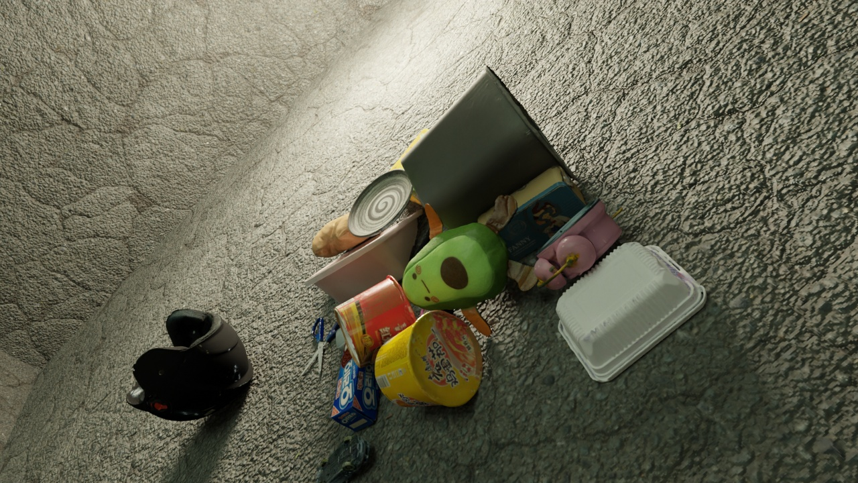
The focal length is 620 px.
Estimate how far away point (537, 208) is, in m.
0.96
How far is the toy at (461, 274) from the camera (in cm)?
95.6
